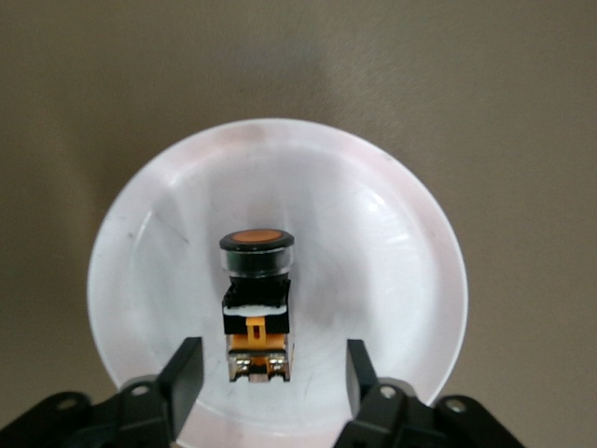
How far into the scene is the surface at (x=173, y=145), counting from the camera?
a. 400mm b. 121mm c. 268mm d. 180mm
d. 180mm
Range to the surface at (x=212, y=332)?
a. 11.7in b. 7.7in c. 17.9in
b. 7.7in
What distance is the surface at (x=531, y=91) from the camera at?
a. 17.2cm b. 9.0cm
a. 17.2cm
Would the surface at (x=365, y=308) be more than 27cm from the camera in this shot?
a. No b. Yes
a. No
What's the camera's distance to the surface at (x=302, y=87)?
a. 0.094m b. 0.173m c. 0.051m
b. 0.173m
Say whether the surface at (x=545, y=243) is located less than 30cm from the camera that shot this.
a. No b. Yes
b. Yes
